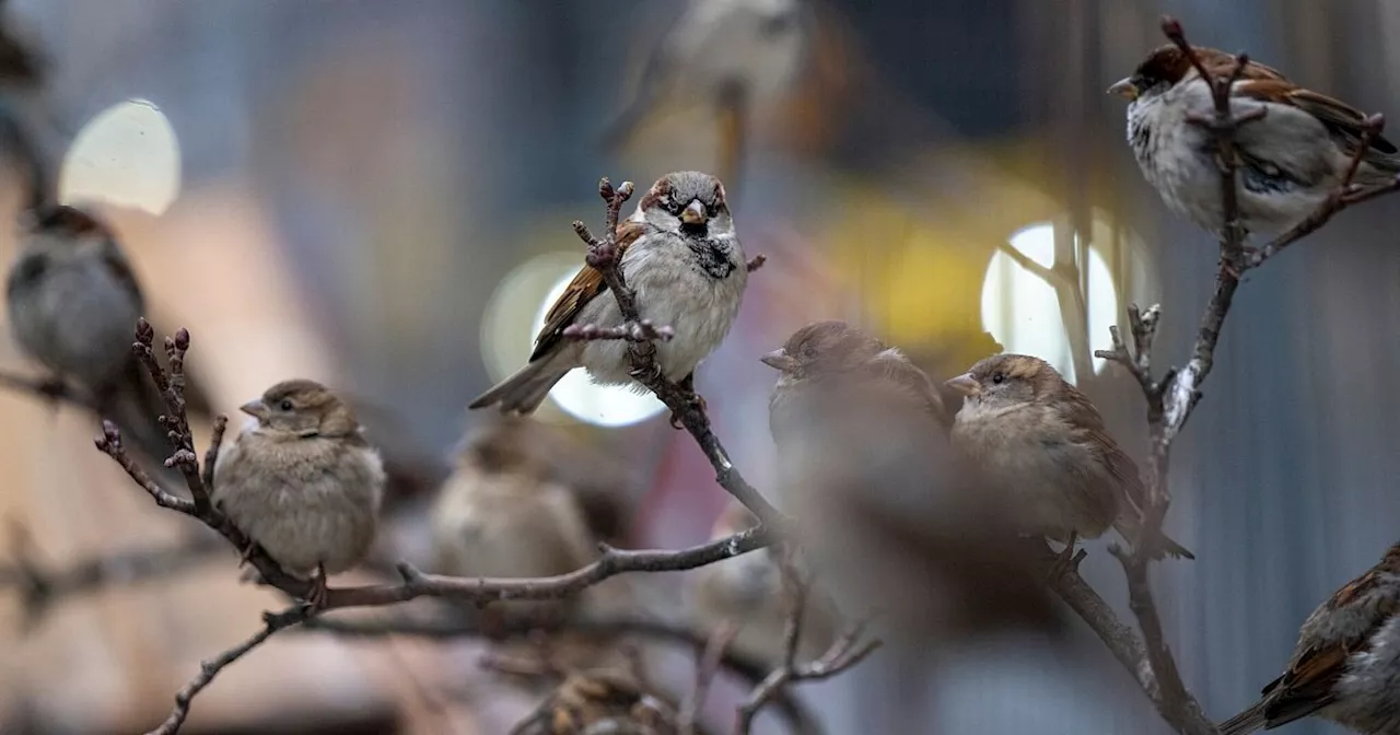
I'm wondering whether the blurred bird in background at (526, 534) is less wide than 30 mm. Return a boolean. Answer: False
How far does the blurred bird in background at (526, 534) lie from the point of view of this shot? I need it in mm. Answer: 785
